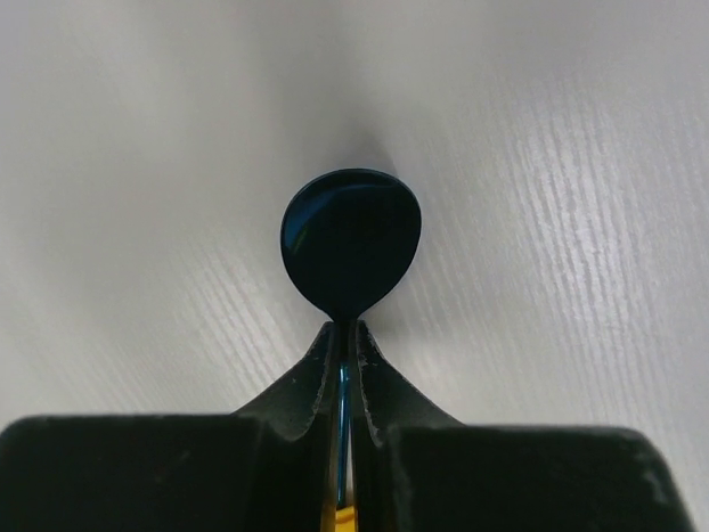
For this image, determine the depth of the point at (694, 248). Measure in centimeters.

12.9

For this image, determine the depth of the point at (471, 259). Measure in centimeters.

14.0

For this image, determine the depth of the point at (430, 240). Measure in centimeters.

13.9

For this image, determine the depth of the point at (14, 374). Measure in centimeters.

18.2

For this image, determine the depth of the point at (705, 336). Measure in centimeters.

13.7

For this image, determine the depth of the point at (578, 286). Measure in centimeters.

13.7

